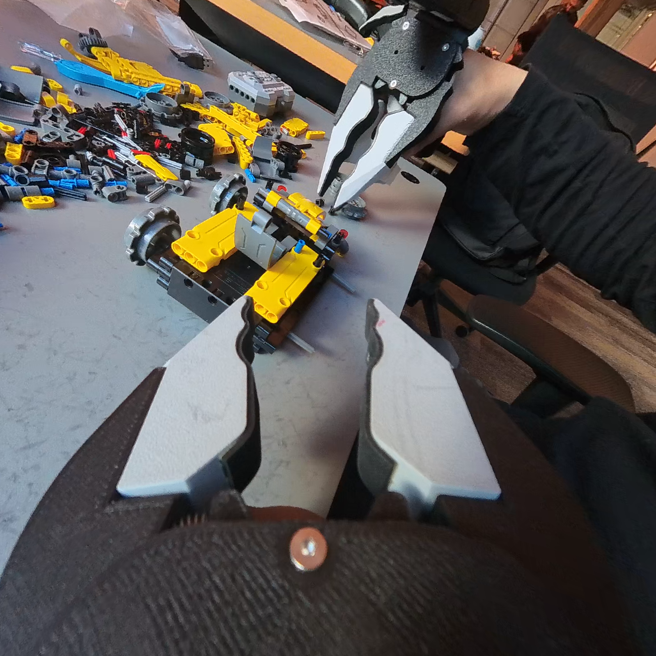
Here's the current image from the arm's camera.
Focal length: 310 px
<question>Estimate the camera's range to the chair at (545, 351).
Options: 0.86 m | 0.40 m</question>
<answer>0.40 m</answer>
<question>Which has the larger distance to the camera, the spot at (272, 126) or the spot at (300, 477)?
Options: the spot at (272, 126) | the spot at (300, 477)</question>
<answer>the spot at (272, 126)</answer>
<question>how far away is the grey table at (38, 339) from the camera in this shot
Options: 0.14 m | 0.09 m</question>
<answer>0.14 m</answer>
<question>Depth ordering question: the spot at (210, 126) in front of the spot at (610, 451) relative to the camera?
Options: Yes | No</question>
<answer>No</answer>
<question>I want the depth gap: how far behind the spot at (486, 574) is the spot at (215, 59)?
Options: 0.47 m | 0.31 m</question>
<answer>0.47 m</answer>
